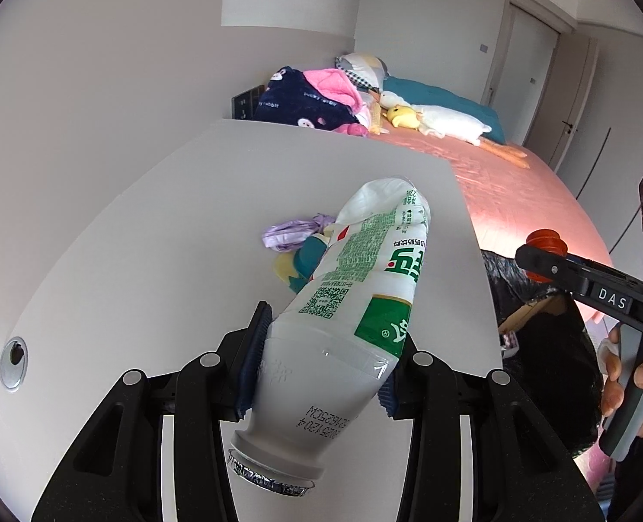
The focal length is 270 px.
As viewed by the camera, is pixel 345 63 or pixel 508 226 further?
pixel 345 63

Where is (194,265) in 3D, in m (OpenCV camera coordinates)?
(-0.122, 0.006, 0.237)

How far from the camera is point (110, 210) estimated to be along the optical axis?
275 mm

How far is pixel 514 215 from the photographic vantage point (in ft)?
3.04

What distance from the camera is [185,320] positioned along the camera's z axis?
19.9 centimetres

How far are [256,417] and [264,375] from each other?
1.6 cm

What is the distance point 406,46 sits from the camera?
2.04m

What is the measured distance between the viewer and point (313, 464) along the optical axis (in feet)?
0.22

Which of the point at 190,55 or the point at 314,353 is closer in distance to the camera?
the point at 314,353

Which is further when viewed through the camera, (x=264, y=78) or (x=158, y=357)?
(x=264, y=78)

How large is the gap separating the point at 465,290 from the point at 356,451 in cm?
19.4

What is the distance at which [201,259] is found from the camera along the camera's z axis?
243 mm

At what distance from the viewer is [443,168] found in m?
0.44

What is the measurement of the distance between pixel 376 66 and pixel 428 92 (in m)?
0.44

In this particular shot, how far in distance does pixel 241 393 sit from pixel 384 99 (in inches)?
71.82

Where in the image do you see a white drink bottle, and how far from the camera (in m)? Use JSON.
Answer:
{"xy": [351, 320], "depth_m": 0.077}

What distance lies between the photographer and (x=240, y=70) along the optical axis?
0.49 m

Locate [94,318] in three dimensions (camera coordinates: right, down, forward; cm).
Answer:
(-21.2, 5.7, 17.9)
